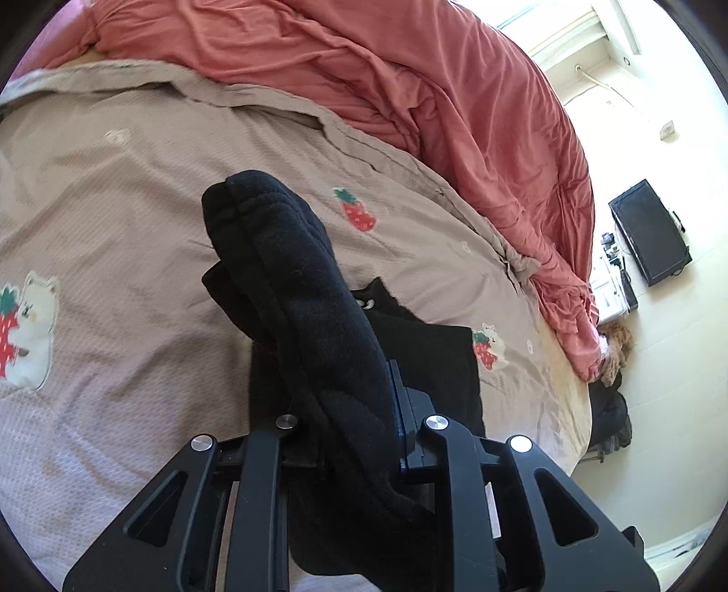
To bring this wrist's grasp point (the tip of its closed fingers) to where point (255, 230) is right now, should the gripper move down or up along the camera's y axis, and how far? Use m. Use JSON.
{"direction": "up", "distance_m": 0.057}

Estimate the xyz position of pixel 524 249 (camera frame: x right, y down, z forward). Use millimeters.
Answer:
(415, -129, 618)

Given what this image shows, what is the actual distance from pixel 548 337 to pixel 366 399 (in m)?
0.84

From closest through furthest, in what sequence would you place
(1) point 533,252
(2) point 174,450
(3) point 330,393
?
(3) point 330,393 < (2) point 174,450 < (1) point 533,252

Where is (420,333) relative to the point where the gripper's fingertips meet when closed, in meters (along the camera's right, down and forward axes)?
(0.067, 0.003, 0.182)

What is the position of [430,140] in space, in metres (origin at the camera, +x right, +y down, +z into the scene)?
(0.137, -0.313, 0.476)

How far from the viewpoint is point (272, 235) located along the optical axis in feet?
0.28

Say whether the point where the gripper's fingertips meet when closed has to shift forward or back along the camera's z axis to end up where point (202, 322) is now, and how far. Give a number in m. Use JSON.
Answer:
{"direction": "forward", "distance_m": 0.055}

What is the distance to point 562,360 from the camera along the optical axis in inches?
28.45

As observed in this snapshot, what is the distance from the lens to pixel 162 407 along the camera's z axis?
0.469 ft

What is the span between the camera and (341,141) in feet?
1.24

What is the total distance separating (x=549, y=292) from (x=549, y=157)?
0.41m

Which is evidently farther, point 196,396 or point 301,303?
point 196,396

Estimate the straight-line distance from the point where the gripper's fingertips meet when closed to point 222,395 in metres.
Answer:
0.11

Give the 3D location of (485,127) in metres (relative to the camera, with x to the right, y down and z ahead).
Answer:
(0.268, -0.372, 0.476)

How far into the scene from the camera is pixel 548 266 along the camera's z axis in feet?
2.19

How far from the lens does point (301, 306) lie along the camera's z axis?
3.31 inches

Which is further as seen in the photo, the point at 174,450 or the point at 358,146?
the point at 358,146

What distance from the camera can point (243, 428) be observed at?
0.17 metres

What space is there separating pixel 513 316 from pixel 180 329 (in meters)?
0.59

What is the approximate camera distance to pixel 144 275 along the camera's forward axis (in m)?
0.17

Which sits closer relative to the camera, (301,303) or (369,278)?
(301,303)

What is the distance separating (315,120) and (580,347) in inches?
41.53

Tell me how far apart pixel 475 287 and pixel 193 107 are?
1.721 feet

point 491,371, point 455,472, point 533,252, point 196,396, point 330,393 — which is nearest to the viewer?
point 455,472

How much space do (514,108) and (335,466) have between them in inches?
27.64

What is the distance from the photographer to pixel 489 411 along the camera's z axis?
14.12 inches
